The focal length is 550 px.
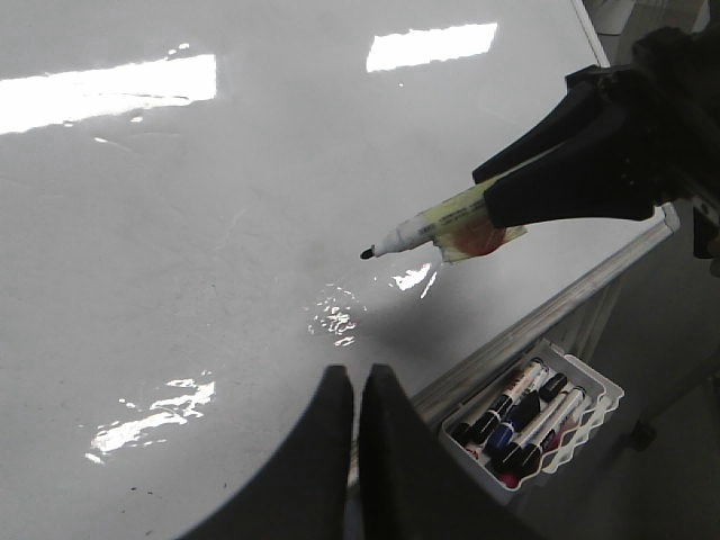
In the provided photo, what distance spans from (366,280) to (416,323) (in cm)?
4.9

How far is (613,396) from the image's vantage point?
2.125 ft

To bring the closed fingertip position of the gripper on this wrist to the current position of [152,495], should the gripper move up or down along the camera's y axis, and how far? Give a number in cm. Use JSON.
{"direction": "down", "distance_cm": 8.0}

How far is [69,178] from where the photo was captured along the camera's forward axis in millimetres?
263

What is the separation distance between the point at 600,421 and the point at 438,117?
0.40 m

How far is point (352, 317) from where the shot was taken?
0.34 meters

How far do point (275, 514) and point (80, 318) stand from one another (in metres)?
0.22

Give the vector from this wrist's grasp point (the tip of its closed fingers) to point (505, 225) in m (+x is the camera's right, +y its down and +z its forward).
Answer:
(0.073, -0.044, 0.160)

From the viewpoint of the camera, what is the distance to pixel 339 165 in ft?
1.19

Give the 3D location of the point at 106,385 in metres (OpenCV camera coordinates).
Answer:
(-0.115, 0.062, 0.253)

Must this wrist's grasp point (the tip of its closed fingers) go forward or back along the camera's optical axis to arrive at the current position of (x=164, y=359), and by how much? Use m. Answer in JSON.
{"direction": "forward", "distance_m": 0.154}

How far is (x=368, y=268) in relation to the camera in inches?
14.09

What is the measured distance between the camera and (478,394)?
57.0 cm

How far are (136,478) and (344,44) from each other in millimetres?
293

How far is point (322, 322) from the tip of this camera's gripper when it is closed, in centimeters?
21.4

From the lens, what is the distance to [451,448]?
51.5cm

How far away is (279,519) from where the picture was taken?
0.06 metres

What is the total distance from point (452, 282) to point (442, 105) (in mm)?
141

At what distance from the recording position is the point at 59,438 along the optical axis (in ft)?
0.78

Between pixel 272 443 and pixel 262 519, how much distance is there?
24.5 cm

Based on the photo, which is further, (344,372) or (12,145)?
(12,145)

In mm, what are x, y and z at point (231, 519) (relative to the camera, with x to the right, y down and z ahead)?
(-15, 30, 63)

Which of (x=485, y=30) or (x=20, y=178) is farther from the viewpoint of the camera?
(x=485, y=30)

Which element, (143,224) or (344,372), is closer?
(344,372)

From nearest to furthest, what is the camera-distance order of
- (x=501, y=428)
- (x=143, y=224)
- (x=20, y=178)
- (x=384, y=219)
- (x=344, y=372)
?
(x=344, y=372), (x=20, y=178), (x=143, y=224), (x=384, y=219), (x=501, y=428)

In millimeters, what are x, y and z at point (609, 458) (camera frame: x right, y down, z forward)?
(639, 543, 1442)

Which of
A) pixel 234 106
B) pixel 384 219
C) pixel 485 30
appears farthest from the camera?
pixel 485 30
